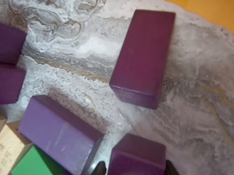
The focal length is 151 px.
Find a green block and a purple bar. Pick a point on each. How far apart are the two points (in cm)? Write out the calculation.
Green block: at (35, 172), depth ≈ 11.2 cm
Purple bar: at (144, 57), depth ≈ 9.2 cm
Offset across the image ≈ 11.0 cm
Depth offset = 11.2 - 9.2 = 2.0 cm
Distance = √(offset across the image² + depth offset²) = √(11.0² + 2.0²) = 11.2 cm
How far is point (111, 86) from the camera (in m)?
0.090
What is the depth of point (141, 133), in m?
0.108
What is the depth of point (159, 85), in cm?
8.6
